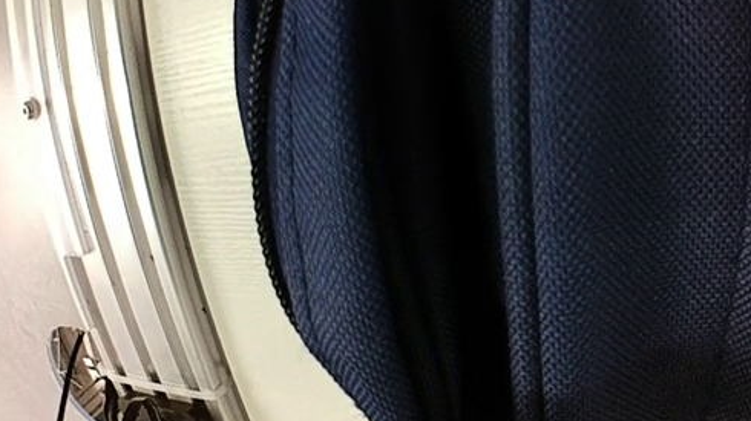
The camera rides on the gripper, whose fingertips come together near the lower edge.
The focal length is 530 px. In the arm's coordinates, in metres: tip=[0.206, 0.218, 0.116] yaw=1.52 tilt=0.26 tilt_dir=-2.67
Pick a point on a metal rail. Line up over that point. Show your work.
Metal rail: pixel (75, 78)
Going straight down, the gripper lands at: (491, 203)
Error right in the picture ≈ -0.200 m
Error up in the picture ≈ 0.052 m
Picture right, in the arm's axes = (cos(yaw), sin(yaw)) = (cos(1.52), sin(1.52)) = (0.051, 0.999)
Picture up, in the arm's axes = (-sin(yaw), cos(yaw)) = (-0.999, 0.051)
Move = error right · picture right + error up · picture up = -0.200 · (0.051, 0.999) + 0.052 · (-0.999, 0.051) = (-0.062, -0.197) m
Goal = tip + move = (0.206, 0.218) + (-0.062, -0.197) = (0.144, 0.021) m
Length of the move = √((-0.062)² + (-0.197)²) = 0.207 m
Lined up already (within 0.02 m)? 0.207 ≥ 0.02, so no
